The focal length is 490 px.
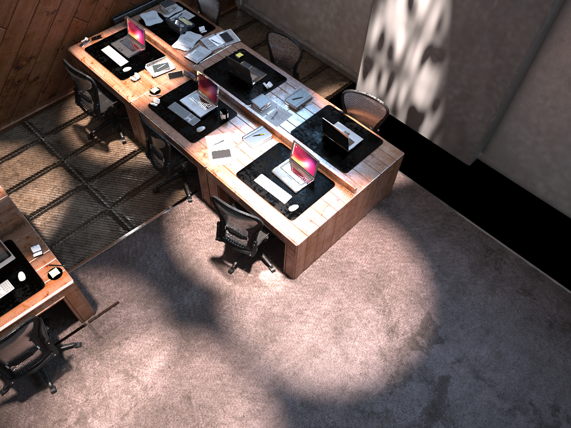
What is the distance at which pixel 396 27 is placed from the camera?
19.1ft

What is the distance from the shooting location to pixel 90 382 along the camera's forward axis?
471 cm

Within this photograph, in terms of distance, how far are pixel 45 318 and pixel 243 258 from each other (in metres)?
2.11

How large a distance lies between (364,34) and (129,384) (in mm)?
5186

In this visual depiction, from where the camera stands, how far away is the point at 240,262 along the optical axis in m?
5.49

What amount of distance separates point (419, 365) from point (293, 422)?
54.0 inches

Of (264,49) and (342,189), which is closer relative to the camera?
(342,189)

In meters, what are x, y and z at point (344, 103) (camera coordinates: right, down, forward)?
(0.69, -1.29, 5.77)

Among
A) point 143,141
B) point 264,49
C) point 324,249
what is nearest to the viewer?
point 324,249

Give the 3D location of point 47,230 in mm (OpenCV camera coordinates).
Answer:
(-2721, 188, 5658)

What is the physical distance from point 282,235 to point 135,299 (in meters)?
1.72

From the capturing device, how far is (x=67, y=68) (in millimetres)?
5738

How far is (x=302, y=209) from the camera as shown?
5.03 metres

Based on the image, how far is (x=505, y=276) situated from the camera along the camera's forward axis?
5.51m

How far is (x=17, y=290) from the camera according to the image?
4415mm

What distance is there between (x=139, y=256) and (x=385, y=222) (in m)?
2.86

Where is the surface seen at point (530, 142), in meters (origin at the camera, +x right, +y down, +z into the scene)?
(2.88, -0.84, 5.81)

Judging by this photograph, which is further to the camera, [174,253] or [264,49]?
[264,49]

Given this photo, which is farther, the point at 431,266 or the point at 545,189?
the point at 545,189

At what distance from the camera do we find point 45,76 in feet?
21.3

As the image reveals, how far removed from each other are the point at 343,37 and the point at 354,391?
15.7 feet

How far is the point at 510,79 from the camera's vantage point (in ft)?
16.9

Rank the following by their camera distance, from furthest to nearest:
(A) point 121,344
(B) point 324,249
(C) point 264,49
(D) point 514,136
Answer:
1. (C) point 264,49
2. (D) point 514,136
3. (B) point 324,249
4. (A) point 121,344
